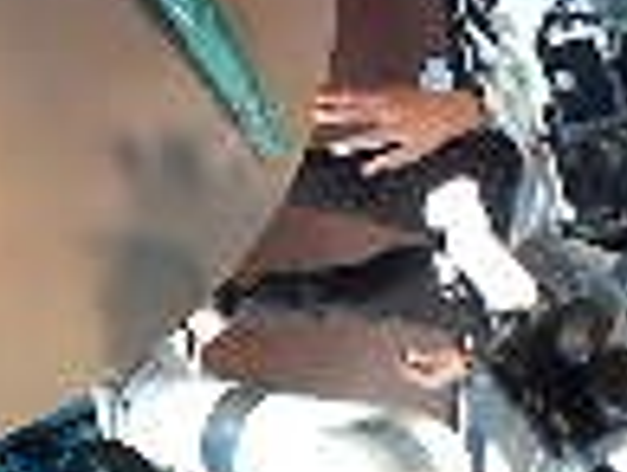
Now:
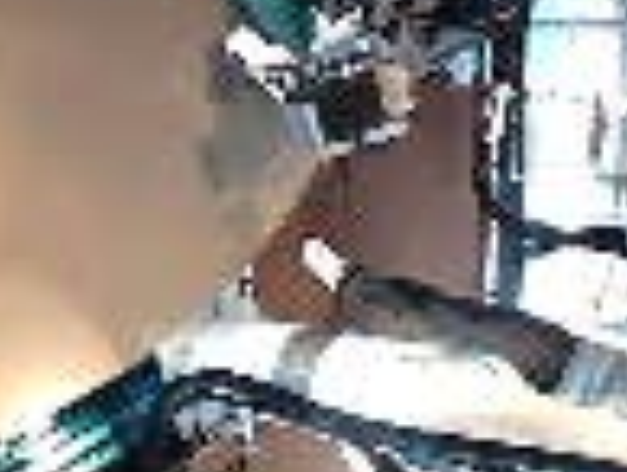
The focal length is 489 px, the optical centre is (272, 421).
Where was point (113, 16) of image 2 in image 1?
[71, 76]
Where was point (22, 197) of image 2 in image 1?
out of view
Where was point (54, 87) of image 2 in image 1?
[7, 138]
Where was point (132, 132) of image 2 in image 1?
[79, 188]
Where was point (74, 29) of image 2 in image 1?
[32, 85]
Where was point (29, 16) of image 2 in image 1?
out of view
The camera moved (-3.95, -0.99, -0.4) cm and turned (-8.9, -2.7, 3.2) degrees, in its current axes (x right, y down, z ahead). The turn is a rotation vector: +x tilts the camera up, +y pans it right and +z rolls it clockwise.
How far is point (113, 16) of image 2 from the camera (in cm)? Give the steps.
Match in image 1: (71, 76)
Lens distortion: too large to triangulate
Estimated depth: about 25.7 cm
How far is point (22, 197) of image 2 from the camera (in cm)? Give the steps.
Match in image 1: out of view, so can't triangulate
Estimated depth: about 26.1 cm
